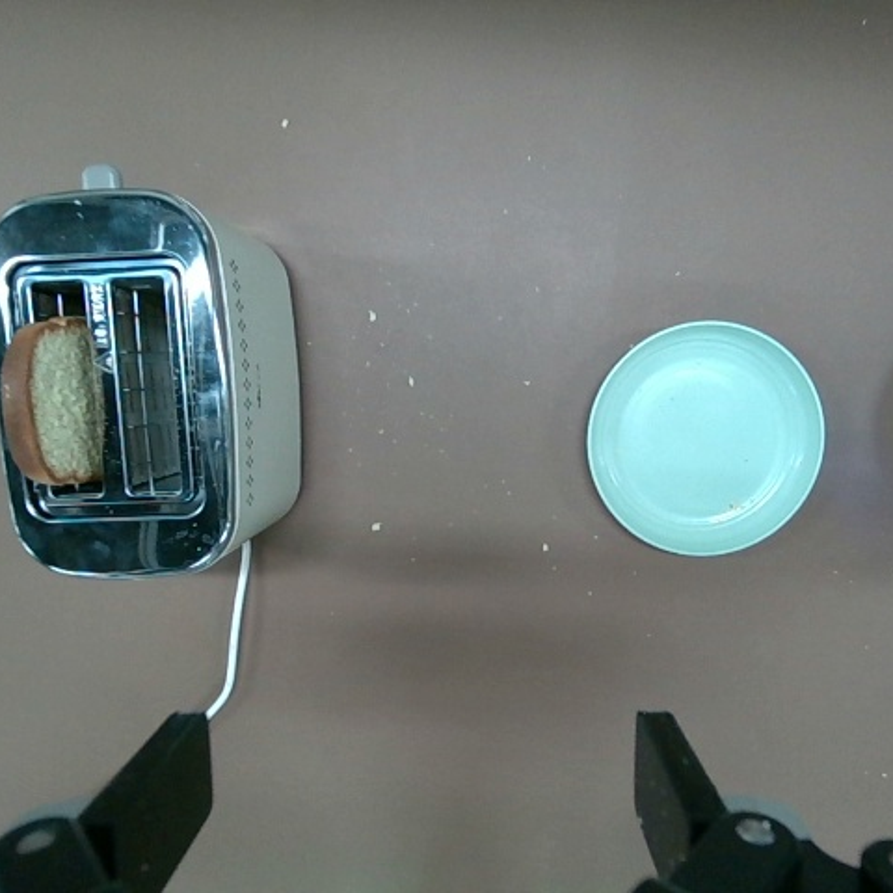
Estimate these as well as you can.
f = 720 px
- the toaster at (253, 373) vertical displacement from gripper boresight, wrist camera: Up 8.9 centimeters.
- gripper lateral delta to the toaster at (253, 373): Left 14.2 centimeters.
